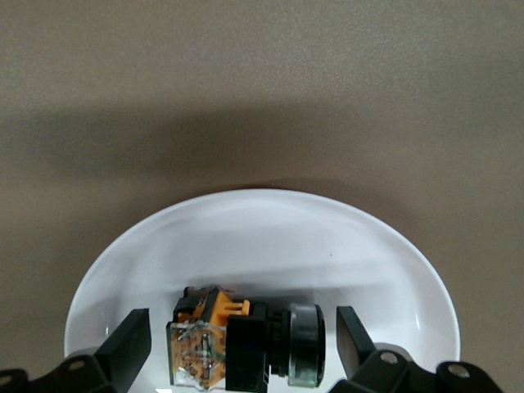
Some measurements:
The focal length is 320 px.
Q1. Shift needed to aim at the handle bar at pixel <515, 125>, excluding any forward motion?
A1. not found

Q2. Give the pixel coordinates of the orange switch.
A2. <237, 348>

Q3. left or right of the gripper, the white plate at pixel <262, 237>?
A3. right

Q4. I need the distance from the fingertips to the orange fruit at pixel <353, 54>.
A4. not visible

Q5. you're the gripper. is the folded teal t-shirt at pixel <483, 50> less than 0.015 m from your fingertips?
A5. not in view

